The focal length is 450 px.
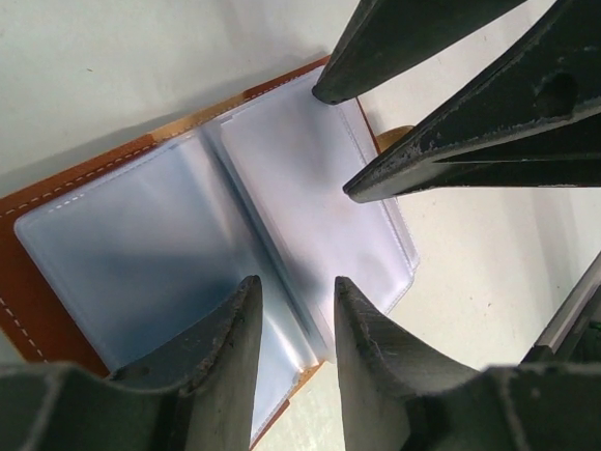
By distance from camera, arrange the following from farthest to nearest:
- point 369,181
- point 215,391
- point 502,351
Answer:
point 502,351 → point 369,181 → point 215,391

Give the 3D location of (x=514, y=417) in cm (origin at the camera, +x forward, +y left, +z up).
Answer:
(3.1, -1.5, -1.4)

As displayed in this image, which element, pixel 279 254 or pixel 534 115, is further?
pixel 279 254

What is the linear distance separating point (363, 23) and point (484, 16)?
1.58 inches

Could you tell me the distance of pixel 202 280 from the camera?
0.442ft

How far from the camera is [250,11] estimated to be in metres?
0.168

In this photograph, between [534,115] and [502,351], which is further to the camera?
[502,351]

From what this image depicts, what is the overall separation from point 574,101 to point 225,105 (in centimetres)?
10.9

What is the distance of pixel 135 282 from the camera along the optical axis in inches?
4.74

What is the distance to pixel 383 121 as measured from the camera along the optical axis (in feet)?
0.725

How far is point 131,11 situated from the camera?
0.136 metres

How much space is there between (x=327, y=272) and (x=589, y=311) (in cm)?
35.0

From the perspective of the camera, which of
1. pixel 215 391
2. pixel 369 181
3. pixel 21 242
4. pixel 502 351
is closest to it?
pixel 215 391

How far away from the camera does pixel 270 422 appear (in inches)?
6.17

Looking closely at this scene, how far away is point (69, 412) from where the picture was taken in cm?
3.3

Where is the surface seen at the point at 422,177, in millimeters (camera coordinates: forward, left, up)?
(132, -36, 14)

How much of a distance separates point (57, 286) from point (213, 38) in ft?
0.320

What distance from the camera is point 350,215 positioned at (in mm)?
171

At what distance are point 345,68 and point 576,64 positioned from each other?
0.078 meters

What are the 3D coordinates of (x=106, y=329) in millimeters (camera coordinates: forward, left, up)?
(114, 50, -27)

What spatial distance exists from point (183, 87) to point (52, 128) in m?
0.044

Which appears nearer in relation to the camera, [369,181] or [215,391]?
[215,391]

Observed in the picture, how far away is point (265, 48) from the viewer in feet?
0.564
